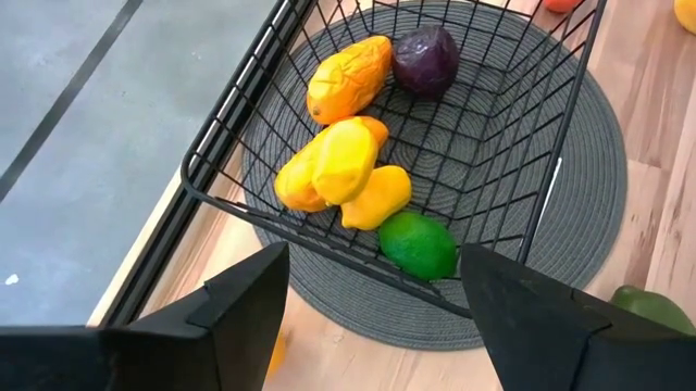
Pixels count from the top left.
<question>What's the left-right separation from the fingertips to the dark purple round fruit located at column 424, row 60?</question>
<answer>2.2 in to the right</answer>
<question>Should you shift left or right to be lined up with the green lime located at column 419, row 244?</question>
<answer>right</answer>
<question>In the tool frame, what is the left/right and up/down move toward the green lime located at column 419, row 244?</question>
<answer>1.7 in to the right; 2.9 in down</answer>
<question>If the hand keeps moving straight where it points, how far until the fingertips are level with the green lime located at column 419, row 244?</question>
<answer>about 6.1 in</answer>
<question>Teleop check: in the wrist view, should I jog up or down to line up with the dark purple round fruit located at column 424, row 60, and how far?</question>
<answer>2.6 in up</answer>
